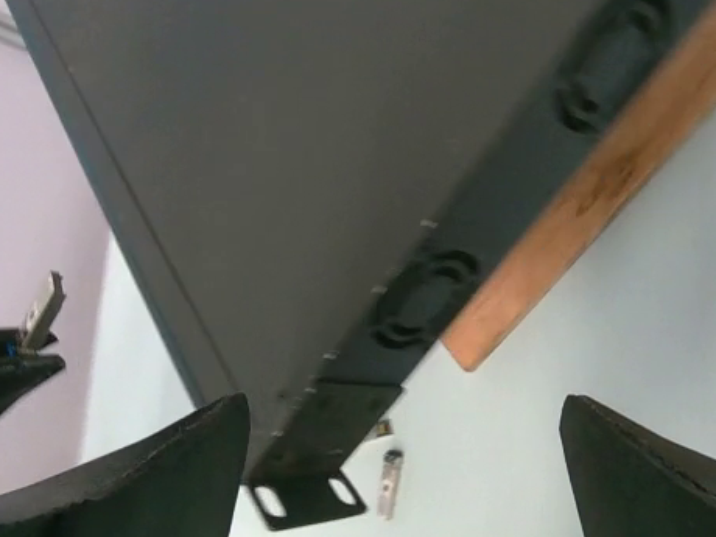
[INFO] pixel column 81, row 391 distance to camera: 39 inches
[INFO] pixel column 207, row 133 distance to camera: 9 inches
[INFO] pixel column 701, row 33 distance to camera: 17 inches
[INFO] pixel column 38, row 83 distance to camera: 38 inches
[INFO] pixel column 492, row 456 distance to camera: 19 inches
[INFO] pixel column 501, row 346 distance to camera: 19 inches
